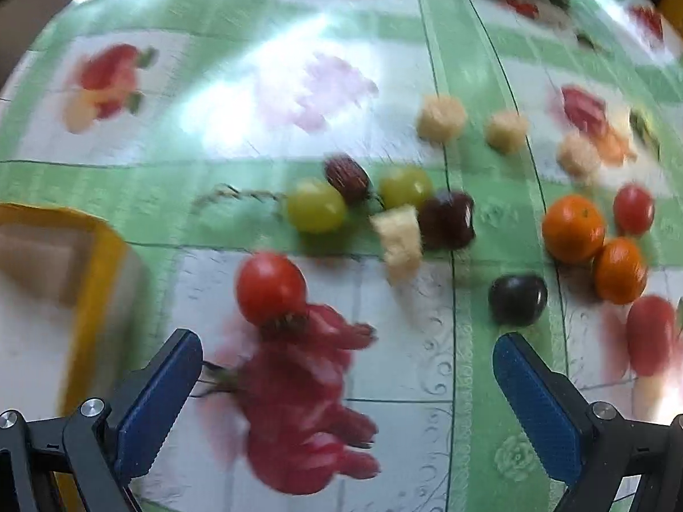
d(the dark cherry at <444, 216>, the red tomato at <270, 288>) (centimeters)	8
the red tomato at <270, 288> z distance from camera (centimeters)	14
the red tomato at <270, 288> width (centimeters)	3
